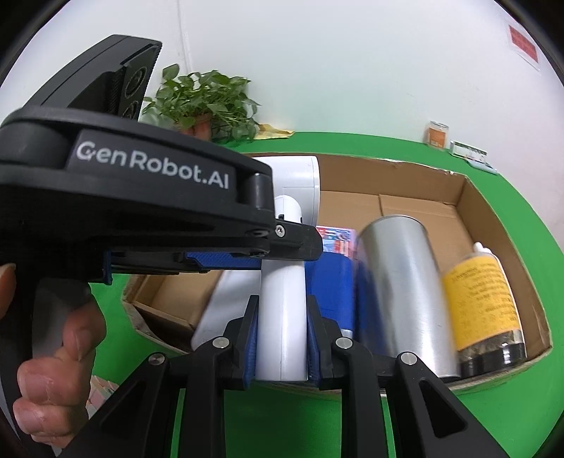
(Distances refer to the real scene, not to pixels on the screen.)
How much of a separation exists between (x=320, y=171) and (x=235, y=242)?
329 millimetres

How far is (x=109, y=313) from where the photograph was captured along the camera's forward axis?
0.237m

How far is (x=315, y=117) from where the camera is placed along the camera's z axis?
76.0cm

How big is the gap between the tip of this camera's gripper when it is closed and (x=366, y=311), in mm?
70

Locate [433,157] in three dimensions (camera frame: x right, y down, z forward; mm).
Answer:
(494, -283, 537)

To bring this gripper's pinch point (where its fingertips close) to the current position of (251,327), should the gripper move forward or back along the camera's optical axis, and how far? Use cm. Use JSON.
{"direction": "back", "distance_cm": 3.9}

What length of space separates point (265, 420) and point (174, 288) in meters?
0.153

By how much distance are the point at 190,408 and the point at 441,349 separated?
13.7cm

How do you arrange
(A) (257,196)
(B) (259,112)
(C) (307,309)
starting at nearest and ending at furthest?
(A) (257,196), (C) (307,309), (B) (259,112)

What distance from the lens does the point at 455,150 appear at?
56.3cm

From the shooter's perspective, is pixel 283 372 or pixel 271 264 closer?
pixel 283 372

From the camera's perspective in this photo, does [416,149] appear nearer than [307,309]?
No

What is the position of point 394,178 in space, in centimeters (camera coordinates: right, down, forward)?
(19.7, -11.3, 32.7)

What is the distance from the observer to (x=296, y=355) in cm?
8.8

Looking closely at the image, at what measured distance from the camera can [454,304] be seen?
0.445 feet

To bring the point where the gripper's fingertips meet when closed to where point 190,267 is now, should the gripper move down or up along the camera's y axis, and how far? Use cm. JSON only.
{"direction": "up", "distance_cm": 2.4}

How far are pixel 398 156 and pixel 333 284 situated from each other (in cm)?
54.7

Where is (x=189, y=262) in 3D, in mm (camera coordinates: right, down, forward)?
(-49, 10, 109)

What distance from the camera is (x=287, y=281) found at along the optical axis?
0.104 meters

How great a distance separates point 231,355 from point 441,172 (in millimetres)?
401

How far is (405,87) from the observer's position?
0.550m

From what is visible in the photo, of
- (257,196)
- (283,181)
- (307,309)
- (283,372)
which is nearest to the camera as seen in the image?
(257,196)

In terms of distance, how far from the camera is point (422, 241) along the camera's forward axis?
15.7 centimetres

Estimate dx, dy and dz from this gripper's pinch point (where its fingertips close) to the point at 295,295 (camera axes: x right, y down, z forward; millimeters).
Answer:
(6, -12, -28)

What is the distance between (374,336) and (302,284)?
73mm

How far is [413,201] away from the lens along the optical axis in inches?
12.96

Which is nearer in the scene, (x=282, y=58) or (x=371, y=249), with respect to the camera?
(x=371, y=249)
